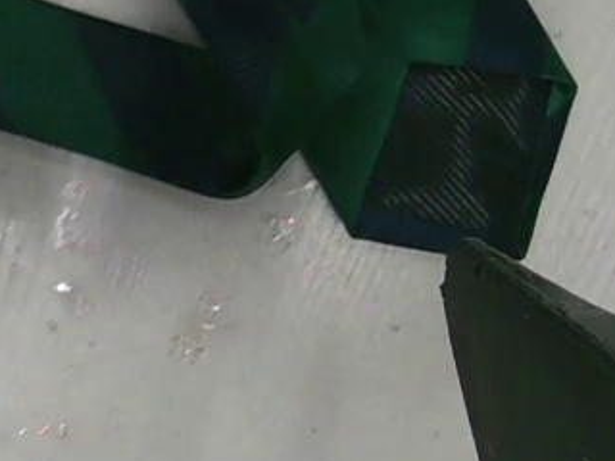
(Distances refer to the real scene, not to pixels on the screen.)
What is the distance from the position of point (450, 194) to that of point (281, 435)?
0.269ft

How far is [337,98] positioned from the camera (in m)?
0.195

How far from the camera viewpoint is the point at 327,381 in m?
0.236

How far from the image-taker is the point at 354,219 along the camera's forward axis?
215 millimetres

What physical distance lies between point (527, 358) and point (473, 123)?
0.109 metres

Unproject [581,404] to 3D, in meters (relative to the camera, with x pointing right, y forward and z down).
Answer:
(0.030, 0.098, 0.019)

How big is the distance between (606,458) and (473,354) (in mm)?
47

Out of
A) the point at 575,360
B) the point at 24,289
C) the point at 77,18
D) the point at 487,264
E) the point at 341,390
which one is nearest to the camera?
the point at 575,360

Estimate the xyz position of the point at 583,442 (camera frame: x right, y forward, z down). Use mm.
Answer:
(30, 99, 24)

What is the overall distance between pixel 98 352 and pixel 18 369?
2.2 cm

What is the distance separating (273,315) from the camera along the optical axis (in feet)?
0.744

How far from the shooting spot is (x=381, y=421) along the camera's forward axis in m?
0.243

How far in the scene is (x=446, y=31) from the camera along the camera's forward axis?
206 millimetres

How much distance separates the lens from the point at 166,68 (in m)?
0.198

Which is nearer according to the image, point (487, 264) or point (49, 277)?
point (487, 264)

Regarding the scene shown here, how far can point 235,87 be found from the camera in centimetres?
17.9

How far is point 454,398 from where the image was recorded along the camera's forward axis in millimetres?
245

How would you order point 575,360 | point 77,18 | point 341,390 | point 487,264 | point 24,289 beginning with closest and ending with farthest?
point 575,360 → point 487,264 → point 77,18 → point 24,289 → point 341,390

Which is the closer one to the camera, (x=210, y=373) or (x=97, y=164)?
(x=97, y=164)

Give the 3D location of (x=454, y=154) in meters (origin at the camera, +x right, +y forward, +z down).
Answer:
(0.037, 0.215, -0.020)

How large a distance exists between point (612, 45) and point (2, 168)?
15.9 cm

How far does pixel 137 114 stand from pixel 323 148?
4.7cm

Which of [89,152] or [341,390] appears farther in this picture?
[341,390]
